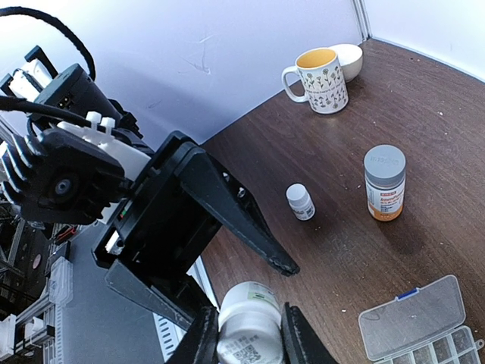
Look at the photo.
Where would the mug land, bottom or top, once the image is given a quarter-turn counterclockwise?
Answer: Top
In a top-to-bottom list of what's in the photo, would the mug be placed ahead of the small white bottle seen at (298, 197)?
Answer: Yes
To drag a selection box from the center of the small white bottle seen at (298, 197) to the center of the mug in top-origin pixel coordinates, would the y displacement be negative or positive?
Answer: Negative
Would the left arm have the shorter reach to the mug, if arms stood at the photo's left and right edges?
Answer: No
